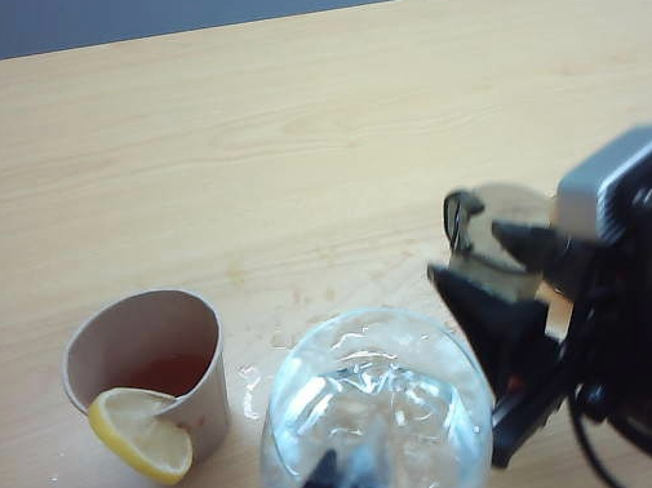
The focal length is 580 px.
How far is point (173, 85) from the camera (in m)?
0.581
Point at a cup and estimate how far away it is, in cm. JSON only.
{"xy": [154, 341], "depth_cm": 33.9}
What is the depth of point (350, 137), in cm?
54.7
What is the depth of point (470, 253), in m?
0.302
